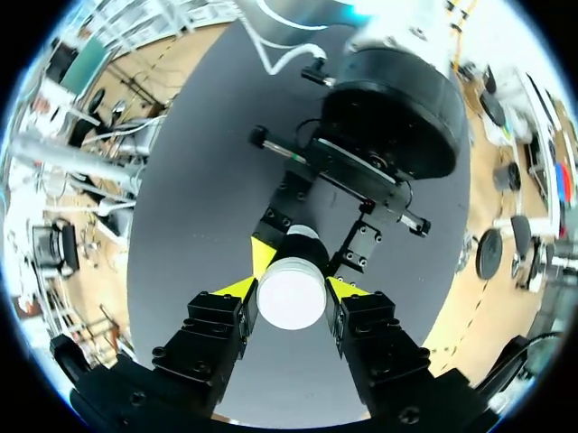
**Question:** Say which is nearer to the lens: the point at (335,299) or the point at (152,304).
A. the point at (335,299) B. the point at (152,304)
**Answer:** A.

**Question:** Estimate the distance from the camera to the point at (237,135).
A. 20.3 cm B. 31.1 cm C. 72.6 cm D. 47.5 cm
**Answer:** B.

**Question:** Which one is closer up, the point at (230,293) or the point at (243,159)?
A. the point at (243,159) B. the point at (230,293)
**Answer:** B.

